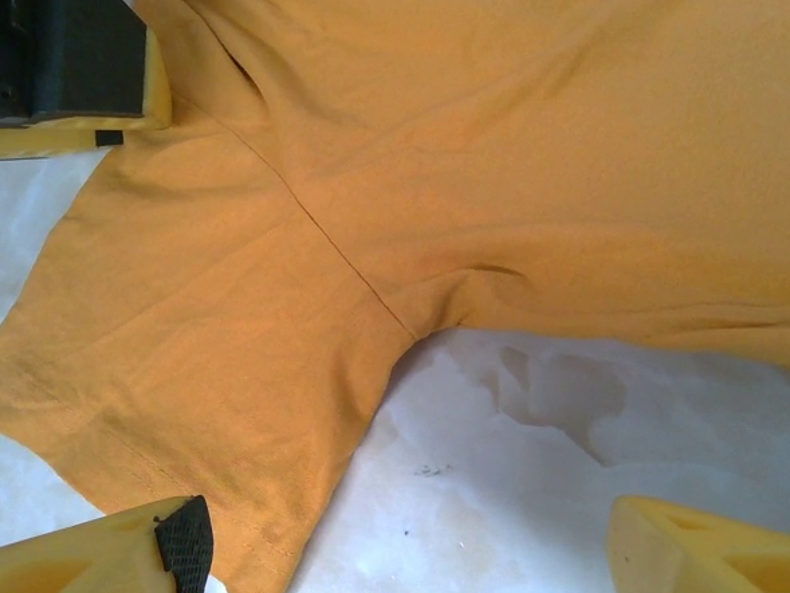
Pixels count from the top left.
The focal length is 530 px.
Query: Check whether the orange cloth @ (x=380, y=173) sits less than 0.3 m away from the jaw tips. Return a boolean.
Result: True
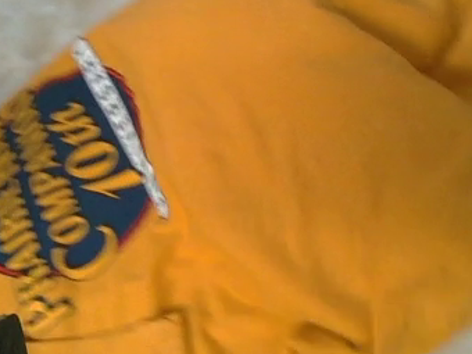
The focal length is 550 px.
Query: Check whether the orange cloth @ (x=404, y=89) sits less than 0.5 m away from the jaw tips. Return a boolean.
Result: True
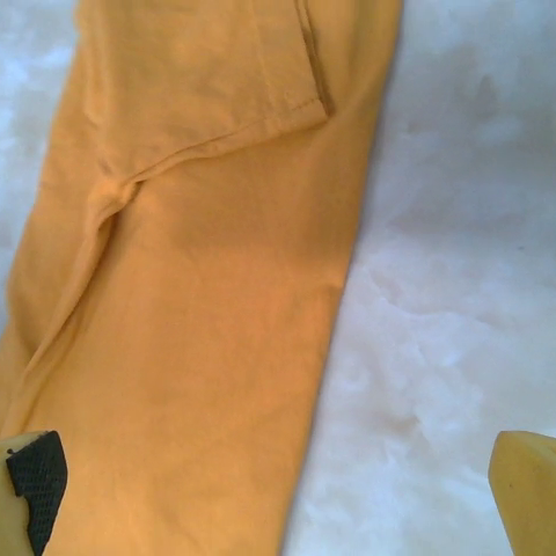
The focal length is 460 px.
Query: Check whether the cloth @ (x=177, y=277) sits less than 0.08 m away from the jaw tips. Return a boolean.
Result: False
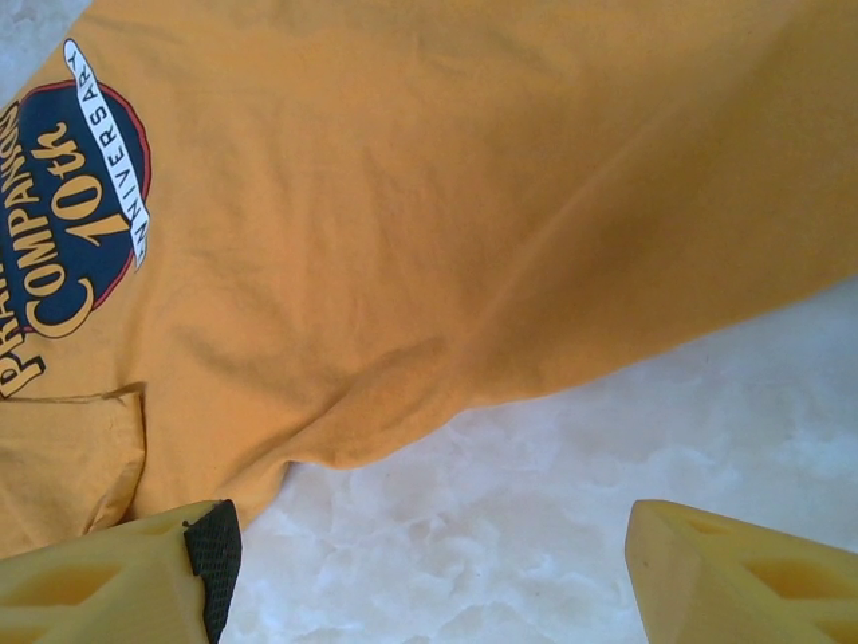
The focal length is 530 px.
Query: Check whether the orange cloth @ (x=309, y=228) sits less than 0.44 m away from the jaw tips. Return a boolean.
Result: True
